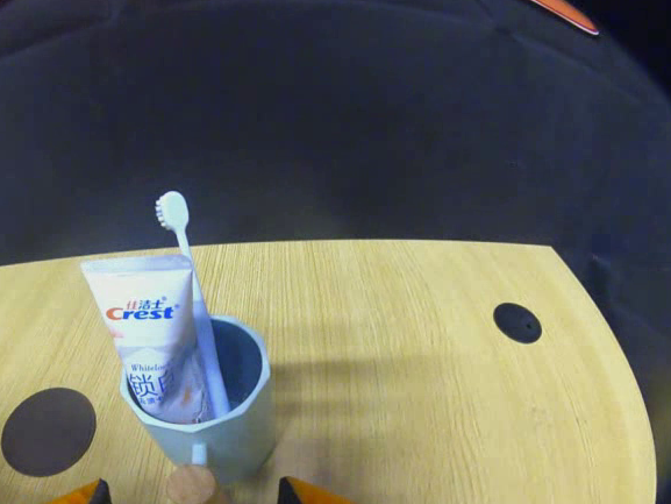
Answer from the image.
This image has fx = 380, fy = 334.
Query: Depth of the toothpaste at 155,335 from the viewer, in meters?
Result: It's about 0.134 metres away.
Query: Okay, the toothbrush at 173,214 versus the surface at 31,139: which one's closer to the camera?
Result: The toothbrush at 173,214 sits closer.
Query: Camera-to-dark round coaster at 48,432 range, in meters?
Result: Somewhere near 0.191 metres.
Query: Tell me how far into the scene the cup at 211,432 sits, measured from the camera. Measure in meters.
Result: The camera is 0.136 metres from the cup at 211,432.
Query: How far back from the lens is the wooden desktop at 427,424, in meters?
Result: 0.237 metres.
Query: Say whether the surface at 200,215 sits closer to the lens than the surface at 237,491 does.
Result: no
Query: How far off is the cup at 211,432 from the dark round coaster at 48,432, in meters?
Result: Roughly 0.186 metres in a straight line.
